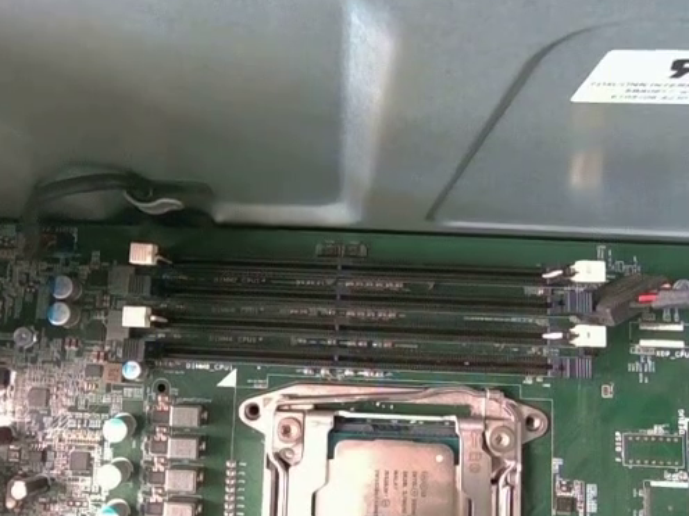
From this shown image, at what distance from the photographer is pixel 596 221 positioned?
0.178m

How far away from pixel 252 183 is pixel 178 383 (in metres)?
0.074

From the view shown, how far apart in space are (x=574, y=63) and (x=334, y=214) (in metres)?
0.110

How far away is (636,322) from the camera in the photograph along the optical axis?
19.1cm

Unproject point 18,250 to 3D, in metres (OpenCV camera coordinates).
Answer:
(-0.117, -0.003, 0.192)

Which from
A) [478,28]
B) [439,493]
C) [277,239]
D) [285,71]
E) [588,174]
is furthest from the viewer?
[277,239]

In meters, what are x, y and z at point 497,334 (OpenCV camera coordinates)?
(0.051, 0.026, 0.185)

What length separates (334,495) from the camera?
0.172 meters

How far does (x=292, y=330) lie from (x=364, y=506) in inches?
2.41

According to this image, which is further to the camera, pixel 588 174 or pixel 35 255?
pixel 35 255

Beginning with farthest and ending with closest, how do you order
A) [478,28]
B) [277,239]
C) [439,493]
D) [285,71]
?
[277,239], [439,493], [285,71], [478,28]

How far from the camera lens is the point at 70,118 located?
12.0 centimetres

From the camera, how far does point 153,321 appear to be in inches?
6.95

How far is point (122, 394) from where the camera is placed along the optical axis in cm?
18.3

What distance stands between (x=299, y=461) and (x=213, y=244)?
0.079 metres

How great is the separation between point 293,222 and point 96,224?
7.1 centimetres

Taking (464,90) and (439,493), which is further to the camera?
(439,493)

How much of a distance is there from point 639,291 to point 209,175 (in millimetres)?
134

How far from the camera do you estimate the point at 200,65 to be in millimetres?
97

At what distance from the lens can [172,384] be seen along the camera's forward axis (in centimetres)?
18.4

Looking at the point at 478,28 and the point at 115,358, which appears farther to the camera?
the point at 115,358

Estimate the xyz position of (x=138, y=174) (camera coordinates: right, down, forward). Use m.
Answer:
(-0.060, -0.024, 0.158)

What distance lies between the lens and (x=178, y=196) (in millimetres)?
173
